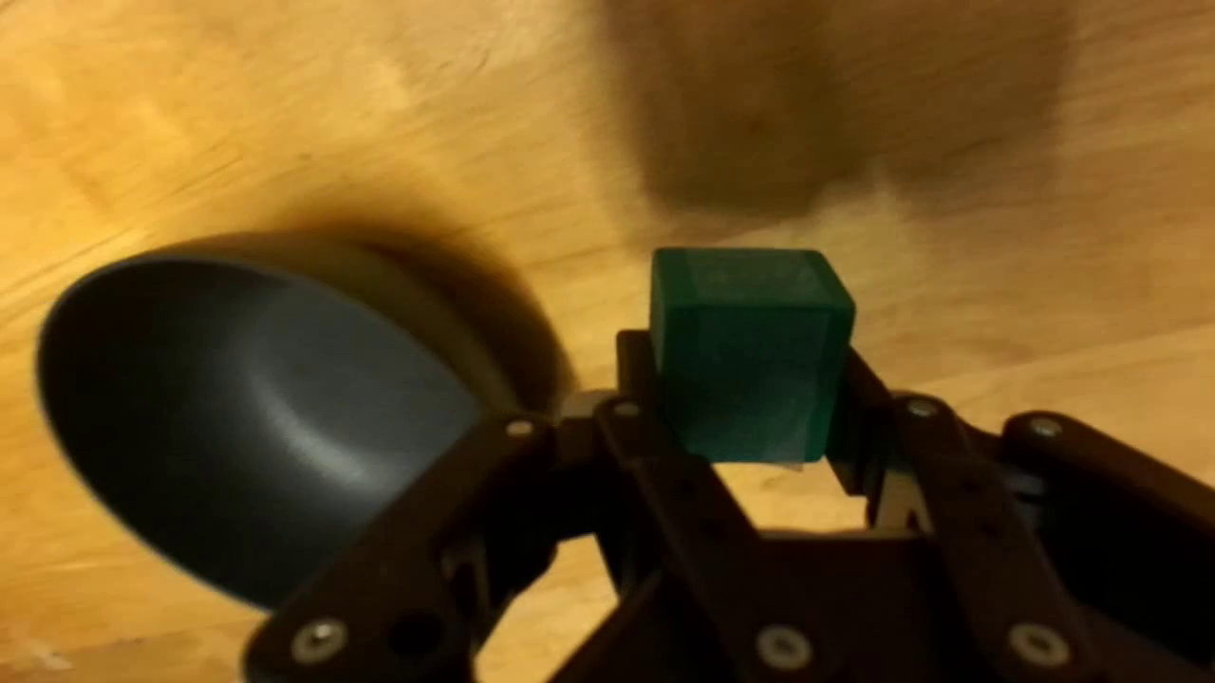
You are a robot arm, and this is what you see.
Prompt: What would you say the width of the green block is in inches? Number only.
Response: 1.5

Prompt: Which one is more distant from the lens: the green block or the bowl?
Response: bowl

